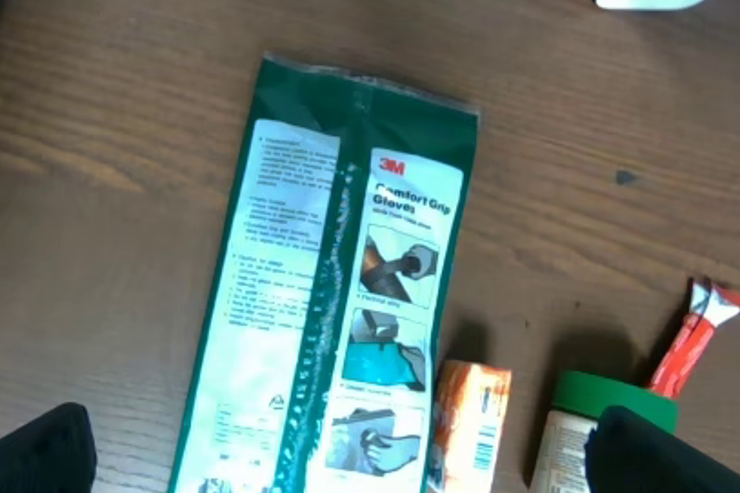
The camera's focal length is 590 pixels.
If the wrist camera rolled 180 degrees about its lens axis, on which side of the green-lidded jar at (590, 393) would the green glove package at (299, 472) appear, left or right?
Right.
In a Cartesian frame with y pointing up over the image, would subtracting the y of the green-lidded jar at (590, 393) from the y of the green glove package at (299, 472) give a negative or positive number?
Negative.
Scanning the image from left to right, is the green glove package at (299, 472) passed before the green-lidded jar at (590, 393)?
Yes.
